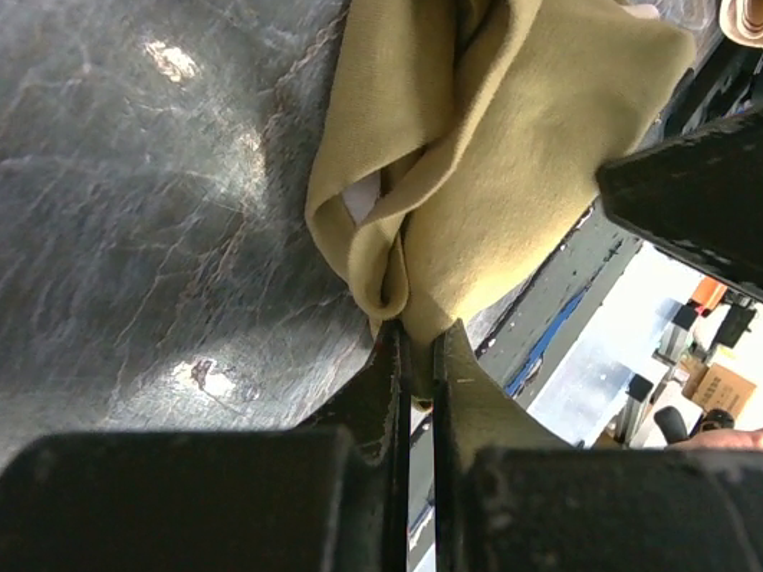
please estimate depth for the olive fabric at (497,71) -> 4.2 inches
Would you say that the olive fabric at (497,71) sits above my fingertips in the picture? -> Yes
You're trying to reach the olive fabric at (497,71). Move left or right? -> Right
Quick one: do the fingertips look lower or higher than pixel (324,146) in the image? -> Lower
